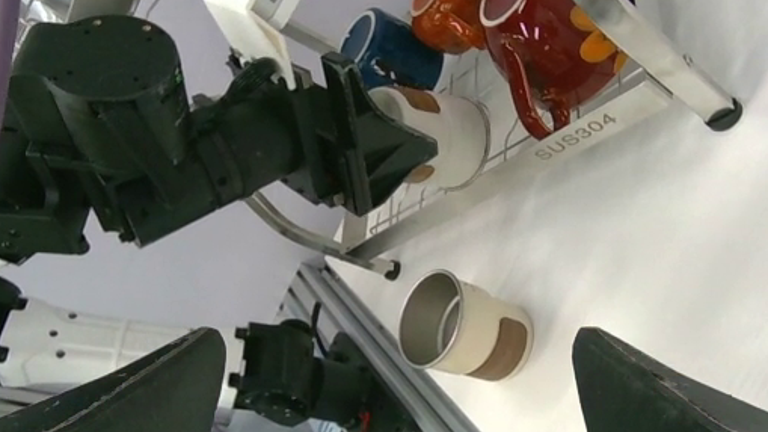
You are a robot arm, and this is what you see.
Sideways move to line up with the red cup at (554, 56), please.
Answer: 4.1in to the right
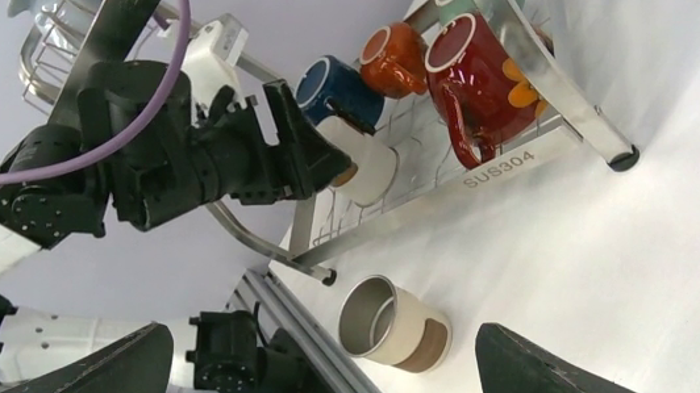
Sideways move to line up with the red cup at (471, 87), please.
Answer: 4.6in to the right
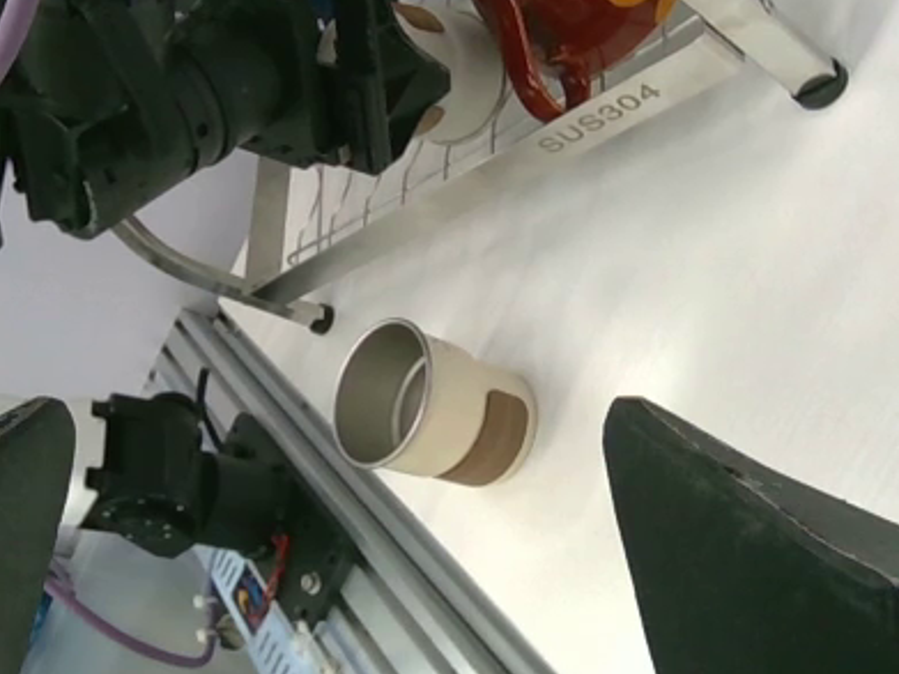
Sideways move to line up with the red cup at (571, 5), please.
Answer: 4.0in to the right
